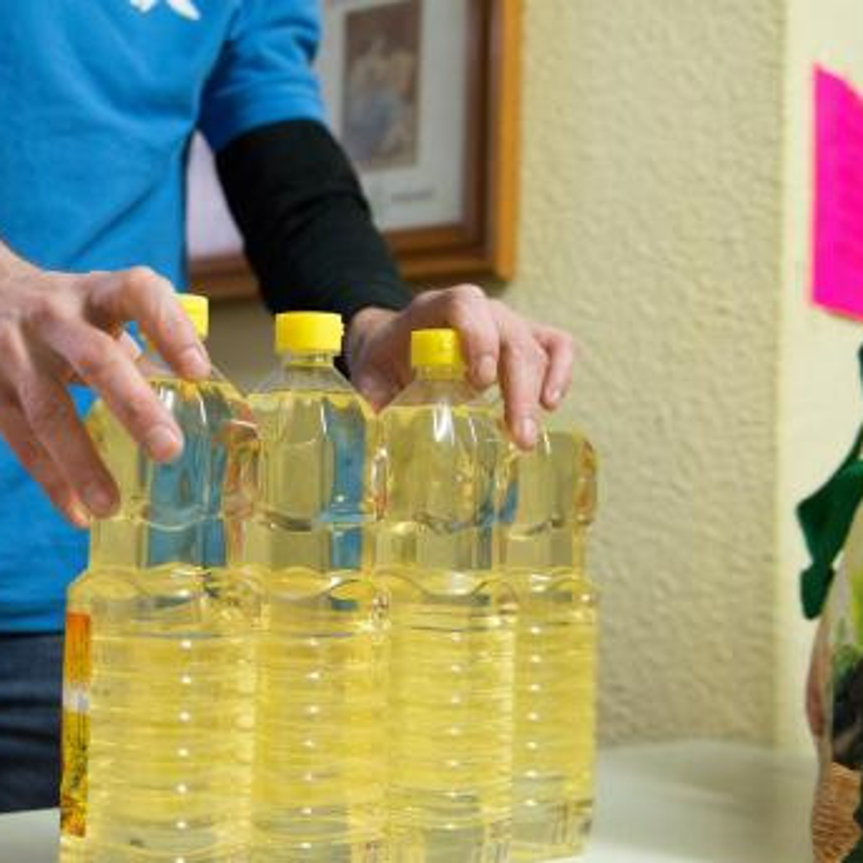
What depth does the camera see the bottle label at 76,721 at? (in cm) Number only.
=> 90.1
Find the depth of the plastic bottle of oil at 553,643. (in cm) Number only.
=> 109.1
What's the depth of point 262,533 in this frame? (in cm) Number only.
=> 96.2
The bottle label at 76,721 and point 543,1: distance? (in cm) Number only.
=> 93.1
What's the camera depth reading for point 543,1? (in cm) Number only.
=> 162.5
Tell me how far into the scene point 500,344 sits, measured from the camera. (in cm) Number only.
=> 106.4
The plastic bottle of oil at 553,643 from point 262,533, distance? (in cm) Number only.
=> 21.7
